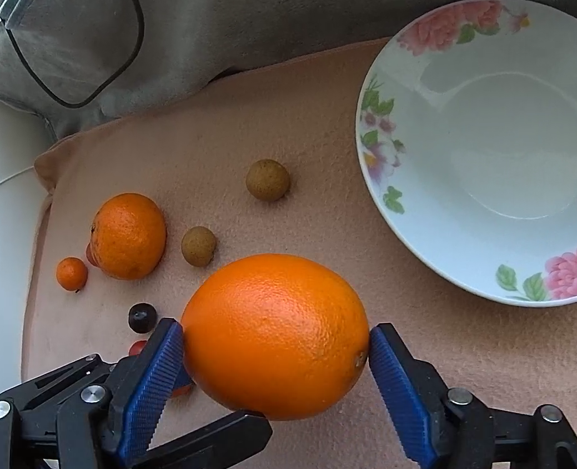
[request] What's the range from the camera to the spot at pixel <422, 63>? (in centimeters)
[reply] 17.2
[request] I want to know how far the spot at pixel <410, 258> is from the spot at pixel <247, 413>. (in centimeters)
[reply] 11.6
[request] Where along the depth axis is the spot at pixel <356, 16>, counting from the camera? (in centimeters)
[reply] 17.6
[request] I need the actual distance from the spot at pixel <422, 63> to the spot at pixel <227, 400>, not the on-screen one. (in centimeters)
[reply] 19.7
[request] Please tell me the depth of the spot at pixel <410, 258> as seen from the camera. (in centimeters)
[reply] 17.3
[request] How do the spot at pixel <136, 66> and the spot at pixel <247, 413> compare, which is closer to the camera?
[reply] spot at pixel <247, 413>
[request] I need to know which of the spot at pixel <227, 400> and the spot at pixel <465, 292> is farther from the camera.
[reply] spot at pixel <465, 292>
[request] Please compute the straight-line distance between the spot at pixel <465, 292> and the spot at pixel <136, 66>. (in centimeters)
[reply] 30.4
